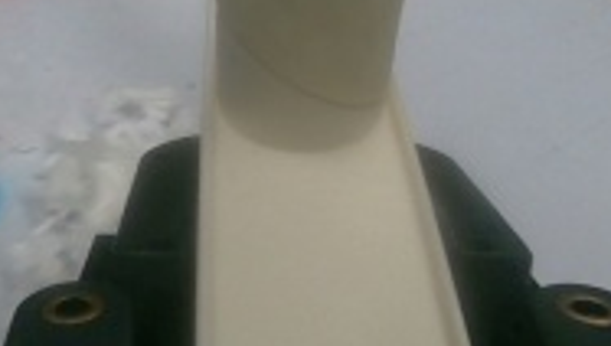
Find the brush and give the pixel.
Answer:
[312,275]

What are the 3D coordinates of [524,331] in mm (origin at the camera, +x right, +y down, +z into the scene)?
(22, 16, 75)

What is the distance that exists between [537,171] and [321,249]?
24.4 centimetres

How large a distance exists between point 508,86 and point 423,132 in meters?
0.064

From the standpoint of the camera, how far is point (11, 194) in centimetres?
23.9

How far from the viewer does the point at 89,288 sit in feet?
0.240

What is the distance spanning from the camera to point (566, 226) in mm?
288

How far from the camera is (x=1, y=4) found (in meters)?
0.311

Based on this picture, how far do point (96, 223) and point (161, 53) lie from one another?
0.332 feet

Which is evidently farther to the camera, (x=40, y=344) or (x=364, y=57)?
(x=364, y=57)

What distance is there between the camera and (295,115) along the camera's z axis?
3.70 inches

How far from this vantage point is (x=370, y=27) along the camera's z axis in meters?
0.089

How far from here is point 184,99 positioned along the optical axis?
0.962 feet

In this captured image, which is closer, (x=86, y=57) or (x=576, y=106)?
(x=86, y=57)

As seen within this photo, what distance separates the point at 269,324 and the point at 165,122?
0.211 metres

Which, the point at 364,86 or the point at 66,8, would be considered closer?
the point at 364,86

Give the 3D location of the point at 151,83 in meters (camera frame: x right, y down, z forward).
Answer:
(-0.065, -0.038, 0.296)

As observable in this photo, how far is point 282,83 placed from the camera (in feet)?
0.305
